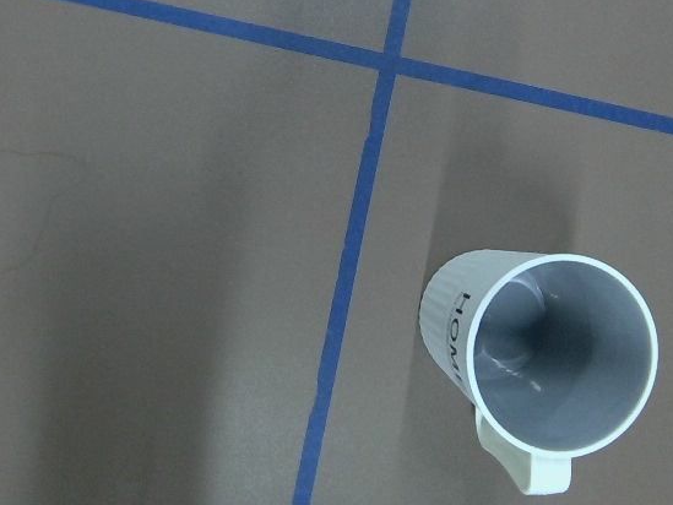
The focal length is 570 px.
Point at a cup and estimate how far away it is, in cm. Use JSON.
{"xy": [542, 372], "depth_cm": 30.4}
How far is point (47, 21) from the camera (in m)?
0.305
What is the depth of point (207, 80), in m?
0.311
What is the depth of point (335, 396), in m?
0.316
